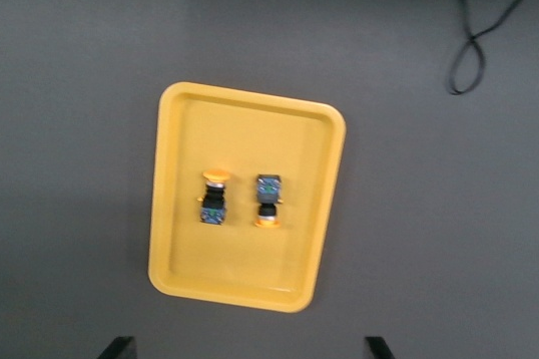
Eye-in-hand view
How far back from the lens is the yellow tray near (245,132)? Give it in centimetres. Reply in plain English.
Measured from the camera, the yellow tray near (245,132) is 58.6 cm away.
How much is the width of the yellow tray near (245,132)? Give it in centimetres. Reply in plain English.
To fit around the yellow tray near (245,132), the fingers should spread 27.1 cm.
